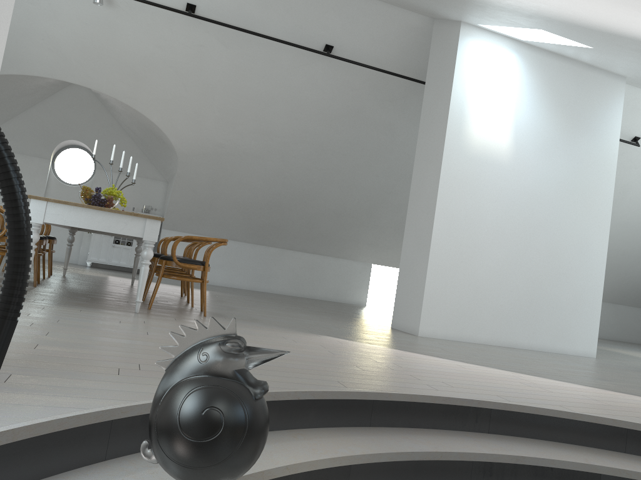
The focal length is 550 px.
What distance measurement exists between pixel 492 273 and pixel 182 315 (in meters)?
3.84

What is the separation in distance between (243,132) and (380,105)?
2.19 metres

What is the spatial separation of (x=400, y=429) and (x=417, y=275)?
3.96 metres

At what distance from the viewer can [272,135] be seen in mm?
8842

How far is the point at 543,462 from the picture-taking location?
2.70 meters

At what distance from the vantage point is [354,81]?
814 cm

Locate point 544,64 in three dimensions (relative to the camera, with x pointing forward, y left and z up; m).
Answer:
(7.14, -2.88, 2.05)

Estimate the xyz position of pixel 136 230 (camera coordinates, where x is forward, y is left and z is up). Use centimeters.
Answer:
(449, 149, -6)

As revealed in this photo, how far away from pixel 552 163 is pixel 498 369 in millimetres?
3645

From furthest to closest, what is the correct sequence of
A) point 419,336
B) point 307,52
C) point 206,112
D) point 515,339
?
1. point 206,112
2. point 307,52
3. point 515,339
4. point 419,336

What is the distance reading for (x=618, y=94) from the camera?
7546 millimetres

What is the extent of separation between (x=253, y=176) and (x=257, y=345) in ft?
19.8

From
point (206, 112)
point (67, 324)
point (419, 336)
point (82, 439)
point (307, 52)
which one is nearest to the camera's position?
point (82, 439)

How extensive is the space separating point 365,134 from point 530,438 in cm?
648

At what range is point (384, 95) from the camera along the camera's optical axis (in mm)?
8390

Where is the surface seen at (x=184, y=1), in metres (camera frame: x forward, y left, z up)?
(7.00, 1.72, 2.80)

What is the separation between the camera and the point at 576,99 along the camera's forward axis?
7.30 meters

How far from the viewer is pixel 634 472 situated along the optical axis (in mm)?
2724

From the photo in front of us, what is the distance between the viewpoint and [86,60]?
755 cm

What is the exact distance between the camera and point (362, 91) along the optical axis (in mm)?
8293

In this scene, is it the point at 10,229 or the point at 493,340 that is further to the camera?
the point at 493,340

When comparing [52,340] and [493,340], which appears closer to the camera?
[52,340]

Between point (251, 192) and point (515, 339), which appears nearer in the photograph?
point (515, 339)
